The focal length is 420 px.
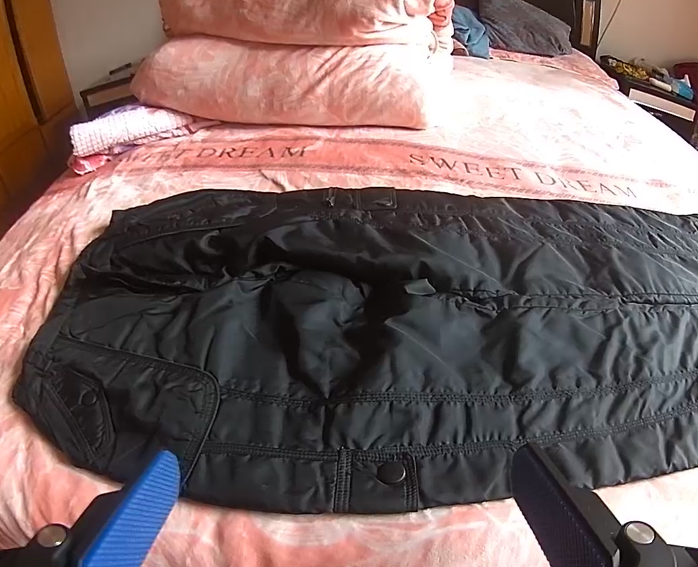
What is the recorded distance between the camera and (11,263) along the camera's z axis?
0.515 meters

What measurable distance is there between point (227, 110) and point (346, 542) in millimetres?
781

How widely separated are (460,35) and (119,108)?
46.98 inches

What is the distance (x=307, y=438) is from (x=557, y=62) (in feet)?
5.593

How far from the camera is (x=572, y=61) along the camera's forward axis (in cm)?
135.7

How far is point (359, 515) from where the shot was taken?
24.8 centimetres

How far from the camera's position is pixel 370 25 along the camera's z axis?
65.1cm

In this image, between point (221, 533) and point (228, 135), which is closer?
point (221, 533)

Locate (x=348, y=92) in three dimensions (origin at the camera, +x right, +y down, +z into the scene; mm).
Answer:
(0, -355, 707)

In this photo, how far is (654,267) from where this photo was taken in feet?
1.384

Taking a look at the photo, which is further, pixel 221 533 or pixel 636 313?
pixel 636 313

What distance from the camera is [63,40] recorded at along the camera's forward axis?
163.2 centimetres

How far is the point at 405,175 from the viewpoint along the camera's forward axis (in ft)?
1.977

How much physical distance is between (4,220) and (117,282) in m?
1.681

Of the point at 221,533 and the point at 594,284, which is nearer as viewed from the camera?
the point at 221,533

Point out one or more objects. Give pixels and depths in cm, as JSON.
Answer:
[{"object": "snap button", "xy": [389, 474], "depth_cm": 26.6}, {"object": "bed", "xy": [345, 557], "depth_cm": 22.2}, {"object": "folded pink duvet", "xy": [305, 45], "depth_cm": 70.9}, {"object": "white towel", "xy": [123, 129], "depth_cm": 73.5}]

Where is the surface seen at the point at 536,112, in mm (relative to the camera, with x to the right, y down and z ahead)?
(452, -427, 873)

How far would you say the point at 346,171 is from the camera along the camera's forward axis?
2.026ft
